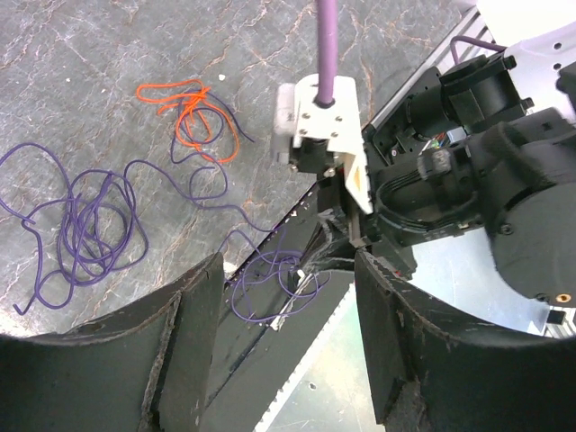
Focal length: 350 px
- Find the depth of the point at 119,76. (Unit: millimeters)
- Roughly 307 millimeters from the viewpoint.
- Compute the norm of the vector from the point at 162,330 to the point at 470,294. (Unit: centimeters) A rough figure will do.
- About 55 centimeters, straight-line.
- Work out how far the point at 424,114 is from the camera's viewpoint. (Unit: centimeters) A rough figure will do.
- It's 46 centimeters away.
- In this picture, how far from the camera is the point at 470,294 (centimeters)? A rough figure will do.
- It's about 53 centimeters away.
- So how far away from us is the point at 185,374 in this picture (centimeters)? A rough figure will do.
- Estimated at 9 centimeters.
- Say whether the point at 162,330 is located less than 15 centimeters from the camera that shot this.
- Yes
